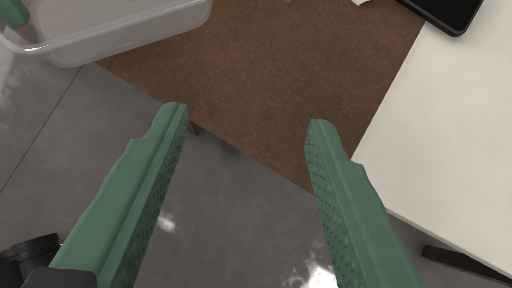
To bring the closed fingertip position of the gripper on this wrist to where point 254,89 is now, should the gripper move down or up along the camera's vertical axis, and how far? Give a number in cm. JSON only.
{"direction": "up", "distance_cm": 4.7}

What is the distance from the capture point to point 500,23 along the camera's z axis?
1.330 feet

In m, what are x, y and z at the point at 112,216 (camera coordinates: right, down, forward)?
(-0.036, 0.018, 0.091)

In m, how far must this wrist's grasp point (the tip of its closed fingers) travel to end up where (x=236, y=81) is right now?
0.21

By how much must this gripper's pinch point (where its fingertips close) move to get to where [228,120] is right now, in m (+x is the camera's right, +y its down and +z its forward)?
(-0.023, -0.016, 0.194)

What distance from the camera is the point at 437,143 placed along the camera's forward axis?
38.0 centimetres

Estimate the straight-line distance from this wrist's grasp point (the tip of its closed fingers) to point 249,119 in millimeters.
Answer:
197

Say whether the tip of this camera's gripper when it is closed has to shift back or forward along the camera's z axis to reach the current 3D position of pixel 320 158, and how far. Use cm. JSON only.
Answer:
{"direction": "back", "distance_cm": 2.9}

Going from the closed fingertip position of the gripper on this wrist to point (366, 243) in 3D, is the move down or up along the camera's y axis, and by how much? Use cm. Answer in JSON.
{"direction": "down", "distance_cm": 3.3}

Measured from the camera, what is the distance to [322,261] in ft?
3.58

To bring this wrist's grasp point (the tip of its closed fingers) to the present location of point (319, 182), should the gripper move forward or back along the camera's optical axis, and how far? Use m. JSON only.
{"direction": "back", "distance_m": 0.032}

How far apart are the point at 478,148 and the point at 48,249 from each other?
2.170ft

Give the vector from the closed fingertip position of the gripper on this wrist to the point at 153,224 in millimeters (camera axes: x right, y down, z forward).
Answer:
(-28, 32, -56)

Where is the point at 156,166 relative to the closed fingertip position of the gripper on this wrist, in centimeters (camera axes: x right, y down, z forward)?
(-2.7, 1.4, -5.3)

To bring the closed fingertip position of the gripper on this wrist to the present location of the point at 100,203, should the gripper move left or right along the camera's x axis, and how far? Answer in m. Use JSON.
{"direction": "left", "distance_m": 0.037}

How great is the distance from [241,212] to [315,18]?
0.79m

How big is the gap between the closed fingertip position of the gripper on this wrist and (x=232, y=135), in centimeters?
19.3

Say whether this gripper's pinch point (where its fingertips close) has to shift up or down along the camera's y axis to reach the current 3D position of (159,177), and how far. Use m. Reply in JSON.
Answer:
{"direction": "down", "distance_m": 0.018}

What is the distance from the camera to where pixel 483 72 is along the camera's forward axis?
39.5 centimetres

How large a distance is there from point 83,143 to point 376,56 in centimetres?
94.3
